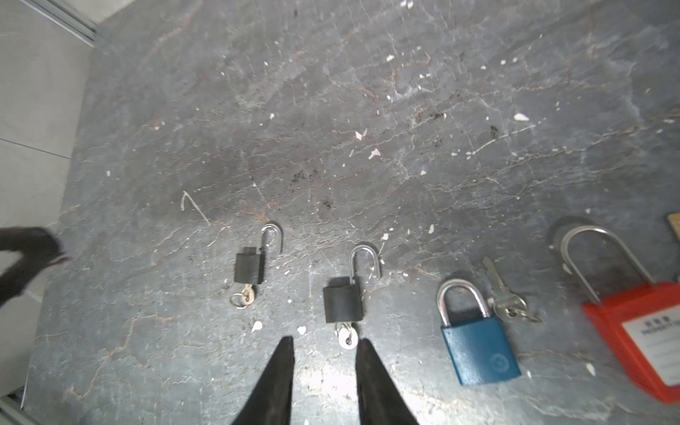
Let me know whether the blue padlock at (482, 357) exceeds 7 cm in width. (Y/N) N
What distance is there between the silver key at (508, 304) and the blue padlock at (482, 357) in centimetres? 3.9
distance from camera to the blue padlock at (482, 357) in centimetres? 15.6
